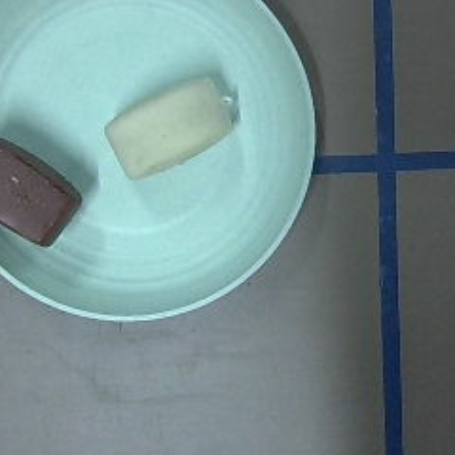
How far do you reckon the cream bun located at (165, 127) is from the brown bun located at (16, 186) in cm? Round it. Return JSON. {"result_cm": 8}
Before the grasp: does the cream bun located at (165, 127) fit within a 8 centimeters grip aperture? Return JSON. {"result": true}
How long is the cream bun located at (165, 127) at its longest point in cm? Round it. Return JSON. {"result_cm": 7}
